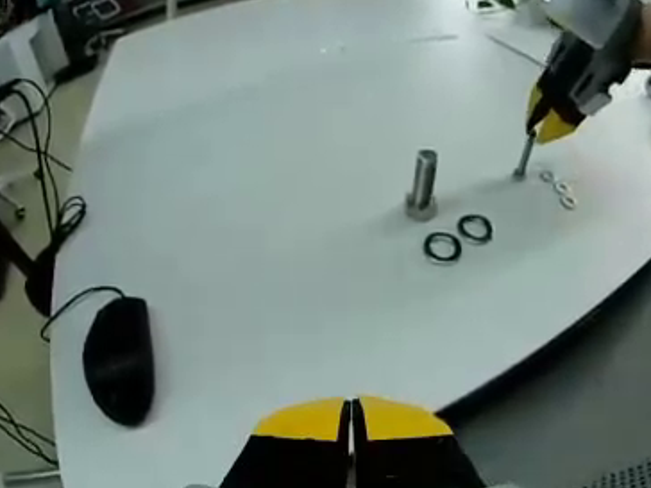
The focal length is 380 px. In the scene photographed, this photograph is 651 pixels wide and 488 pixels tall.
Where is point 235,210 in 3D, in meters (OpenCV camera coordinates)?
(-0.094, -0.035, 0.385)

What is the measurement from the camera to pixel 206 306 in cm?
31.4

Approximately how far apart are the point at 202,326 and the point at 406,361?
16.8 cm

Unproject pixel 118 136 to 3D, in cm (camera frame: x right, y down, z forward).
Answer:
(-32.5, -16.4, 51.3)

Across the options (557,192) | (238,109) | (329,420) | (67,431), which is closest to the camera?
(329,420)

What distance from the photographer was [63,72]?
2.962 metres

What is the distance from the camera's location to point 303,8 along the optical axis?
0.859m

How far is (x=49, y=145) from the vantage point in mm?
2122

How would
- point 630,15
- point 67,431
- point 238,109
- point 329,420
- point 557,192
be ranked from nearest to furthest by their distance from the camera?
point 329,420 < point 630,15 < point 67,431 < point 557,192 < point 238,109

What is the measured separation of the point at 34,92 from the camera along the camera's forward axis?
242.1 centimetres

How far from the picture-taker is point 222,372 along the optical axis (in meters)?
0.275

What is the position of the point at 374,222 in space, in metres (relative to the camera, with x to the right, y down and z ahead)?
(0.047, -0.020, 0.360)

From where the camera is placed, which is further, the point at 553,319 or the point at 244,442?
the point at 553,319

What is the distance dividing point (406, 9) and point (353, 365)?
891 mm

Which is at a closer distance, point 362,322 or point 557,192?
point 362,322

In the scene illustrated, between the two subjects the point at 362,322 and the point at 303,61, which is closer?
the point at 362,322

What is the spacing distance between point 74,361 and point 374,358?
27.0 centimetres

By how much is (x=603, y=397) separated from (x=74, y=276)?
520 millimetres

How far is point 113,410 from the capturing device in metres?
0.236

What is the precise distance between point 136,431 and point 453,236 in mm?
324

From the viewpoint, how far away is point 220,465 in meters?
0.228

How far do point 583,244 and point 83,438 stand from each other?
0.499 meters

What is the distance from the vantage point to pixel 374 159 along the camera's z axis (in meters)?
0.421
